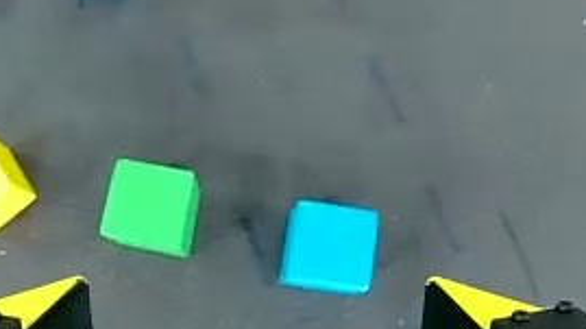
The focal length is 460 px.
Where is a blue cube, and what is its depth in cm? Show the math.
Location: (327, 247)
Opposite edges: (325, 290), (337, 206)
Span in the image = √((337 - 325)² + (290 - 206)²) = 85 px
Actual span ≈ 3.1 cm
Distance = focal length × actual span / span in the image = 460 × 3.1 / 85 = 16.8 cm
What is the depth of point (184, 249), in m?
0.17
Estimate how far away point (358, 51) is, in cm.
22.3
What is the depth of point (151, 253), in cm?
18.1
